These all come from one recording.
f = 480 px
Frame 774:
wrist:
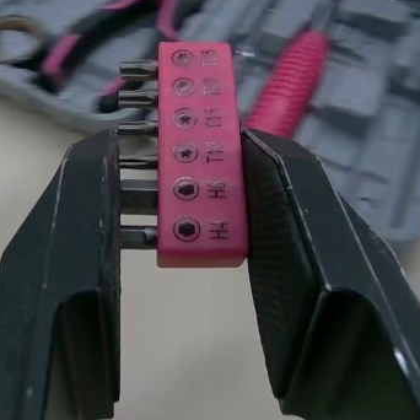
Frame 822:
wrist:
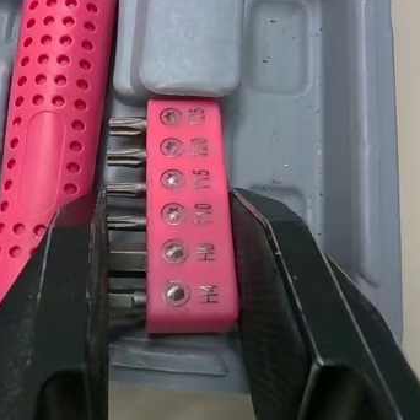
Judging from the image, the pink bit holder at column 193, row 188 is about 4.7 cm long.
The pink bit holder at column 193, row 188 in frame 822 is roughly 1.6 cm across.
